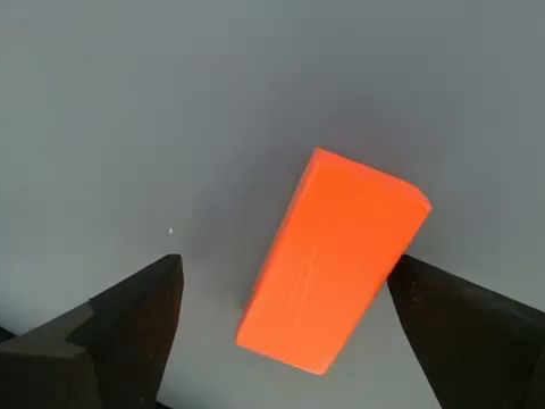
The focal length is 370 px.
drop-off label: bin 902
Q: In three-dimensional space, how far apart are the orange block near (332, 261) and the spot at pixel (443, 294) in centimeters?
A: 3.0
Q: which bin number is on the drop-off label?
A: the label says bin 902.
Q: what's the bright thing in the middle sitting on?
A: a plain grey surface
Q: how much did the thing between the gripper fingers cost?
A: i can't tell its price from a photo.
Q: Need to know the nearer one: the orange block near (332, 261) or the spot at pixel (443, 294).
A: spot at pixel (443, 294)
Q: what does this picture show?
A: a bright orange rectangular block lies on a grey surface, with two dark gripper fingers at the lower left and right.
